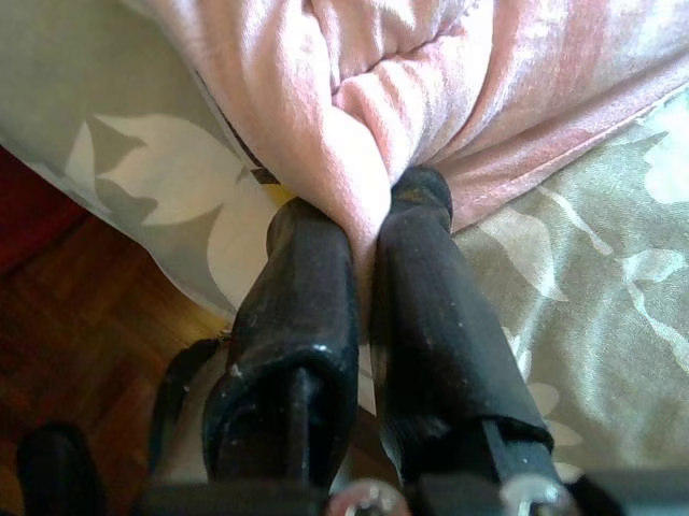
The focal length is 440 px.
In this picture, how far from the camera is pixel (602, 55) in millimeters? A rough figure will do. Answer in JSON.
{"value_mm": 90}
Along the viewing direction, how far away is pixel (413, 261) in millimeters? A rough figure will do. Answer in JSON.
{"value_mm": 61}
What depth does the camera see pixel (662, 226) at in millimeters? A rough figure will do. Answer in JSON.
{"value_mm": 112}
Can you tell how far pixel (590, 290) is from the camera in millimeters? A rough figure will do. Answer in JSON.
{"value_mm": 109}
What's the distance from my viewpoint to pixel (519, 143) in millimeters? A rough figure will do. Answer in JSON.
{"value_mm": 104}
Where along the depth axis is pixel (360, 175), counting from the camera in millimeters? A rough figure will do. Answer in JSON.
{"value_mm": 67}
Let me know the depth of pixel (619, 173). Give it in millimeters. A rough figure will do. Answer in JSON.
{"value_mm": 113}
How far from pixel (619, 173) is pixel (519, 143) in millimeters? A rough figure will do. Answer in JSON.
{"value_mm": 33}
